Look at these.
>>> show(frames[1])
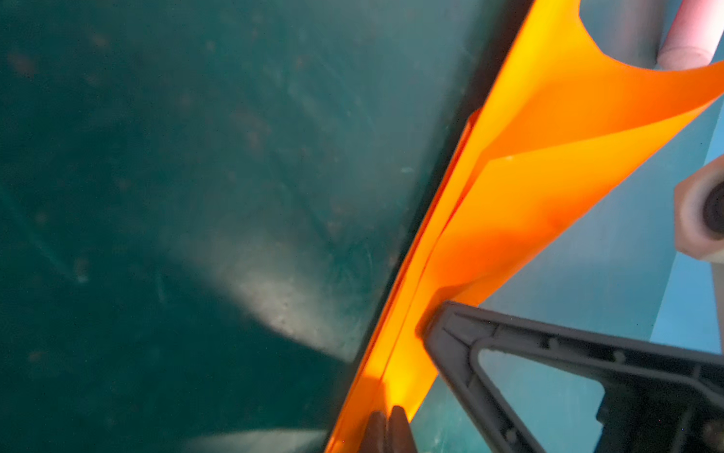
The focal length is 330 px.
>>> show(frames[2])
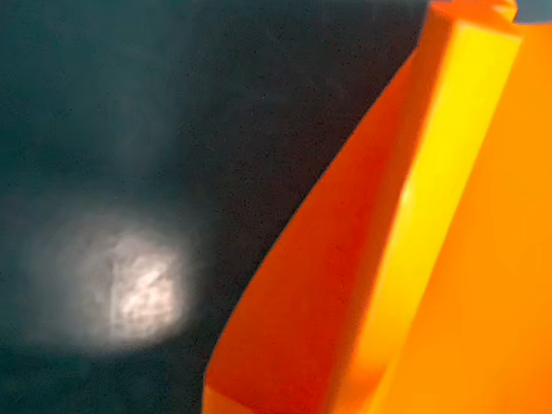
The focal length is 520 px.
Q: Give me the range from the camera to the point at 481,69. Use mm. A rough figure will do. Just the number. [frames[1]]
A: 91
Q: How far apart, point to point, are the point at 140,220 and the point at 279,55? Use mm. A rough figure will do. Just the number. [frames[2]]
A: 33
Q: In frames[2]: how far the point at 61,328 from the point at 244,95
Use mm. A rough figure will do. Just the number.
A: 42
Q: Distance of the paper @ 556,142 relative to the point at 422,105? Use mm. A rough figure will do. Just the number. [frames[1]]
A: 39
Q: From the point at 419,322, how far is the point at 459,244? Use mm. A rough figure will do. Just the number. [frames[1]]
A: 24
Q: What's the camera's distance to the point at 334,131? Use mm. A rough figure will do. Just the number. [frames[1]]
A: 69
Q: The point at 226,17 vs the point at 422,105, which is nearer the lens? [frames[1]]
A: point at 226,17
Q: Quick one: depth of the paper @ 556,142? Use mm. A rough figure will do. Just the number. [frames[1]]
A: 86
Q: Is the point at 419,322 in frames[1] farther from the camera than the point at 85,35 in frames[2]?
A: yes
